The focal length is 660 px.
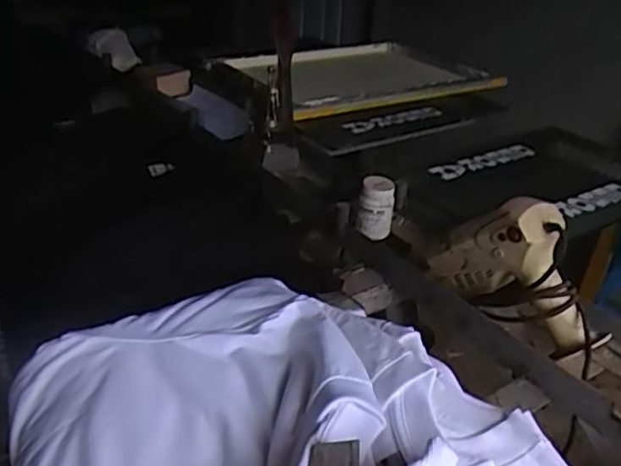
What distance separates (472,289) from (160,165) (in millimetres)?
523

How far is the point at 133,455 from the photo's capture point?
1.804 ft

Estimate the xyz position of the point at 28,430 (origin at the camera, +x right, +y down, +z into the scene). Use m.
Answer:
(-0.252, 0.177, 0.586)

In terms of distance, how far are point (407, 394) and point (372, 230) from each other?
695 millimetres

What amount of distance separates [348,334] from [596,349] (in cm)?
43.4

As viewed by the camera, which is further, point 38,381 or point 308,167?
point 308,167

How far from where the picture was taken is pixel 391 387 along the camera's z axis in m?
0.569

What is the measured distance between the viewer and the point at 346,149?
1826 mm

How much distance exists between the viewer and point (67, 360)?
62.0 cm

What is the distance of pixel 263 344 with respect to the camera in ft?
2.098

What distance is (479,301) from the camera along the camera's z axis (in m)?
1.006

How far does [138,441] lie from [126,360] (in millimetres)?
84

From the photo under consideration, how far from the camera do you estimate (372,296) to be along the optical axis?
43.24 inches

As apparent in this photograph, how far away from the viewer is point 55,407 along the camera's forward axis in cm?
59.2

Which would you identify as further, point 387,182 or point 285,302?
point 387,182

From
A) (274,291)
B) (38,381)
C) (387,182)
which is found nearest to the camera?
(38,381)

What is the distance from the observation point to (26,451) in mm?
574

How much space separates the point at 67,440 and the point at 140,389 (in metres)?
0.073

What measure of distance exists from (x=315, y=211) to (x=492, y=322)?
568mm

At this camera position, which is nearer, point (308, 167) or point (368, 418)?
point (368, 418)

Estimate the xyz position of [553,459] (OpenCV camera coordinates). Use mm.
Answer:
(192, 179, 521)

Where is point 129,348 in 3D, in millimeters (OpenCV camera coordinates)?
(-172, 109, 624)

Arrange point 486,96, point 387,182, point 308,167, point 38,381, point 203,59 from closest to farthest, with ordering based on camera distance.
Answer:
1. point 38,381
2. point 387,182
3. point 308,167
4. point 486,96
5. point 203,59
